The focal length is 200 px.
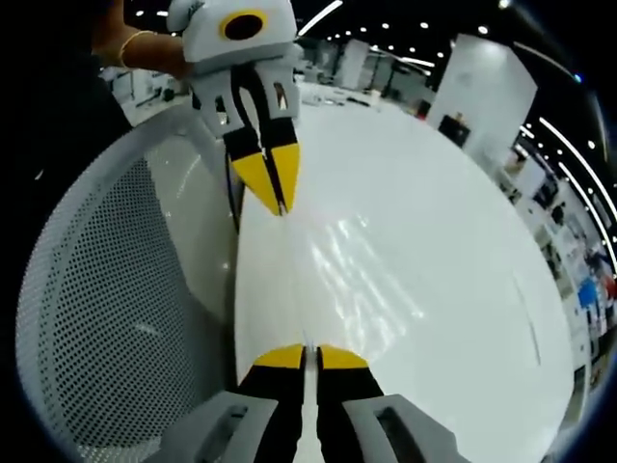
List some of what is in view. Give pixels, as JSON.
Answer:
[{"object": "bangle", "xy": [124, 44]}]

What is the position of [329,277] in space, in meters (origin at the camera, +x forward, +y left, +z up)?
(0.226, -0.021, -0.036)

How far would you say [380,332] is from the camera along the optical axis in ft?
0.637

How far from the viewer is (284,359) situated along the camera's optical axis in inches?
3.33

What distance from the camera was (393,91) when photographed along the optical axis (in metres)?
3.805

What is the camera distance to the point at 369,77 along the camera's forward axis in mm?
3840

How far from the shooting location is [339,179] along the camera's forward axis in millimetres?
351

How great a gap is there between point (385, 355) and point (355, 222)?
184 millimetres

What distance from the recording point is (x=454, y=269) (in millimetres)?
271

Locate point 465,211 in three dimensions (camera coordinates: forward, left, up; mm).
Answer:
(403, -393, 85)

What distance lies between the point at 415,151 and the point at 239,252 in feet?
2.147

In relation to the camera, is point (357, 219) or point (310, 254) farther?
point (357, 219)

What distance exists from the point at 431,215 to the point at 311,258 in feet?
0.891

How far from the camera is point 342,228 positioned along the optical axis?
0.276 m

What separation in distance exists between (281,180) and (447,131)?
2.783m

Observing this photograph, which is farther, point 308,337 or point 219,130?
point 308,337

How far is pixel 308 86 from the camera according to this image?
3.379 feet

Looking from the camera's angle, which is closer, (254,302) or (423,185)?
(254,302)
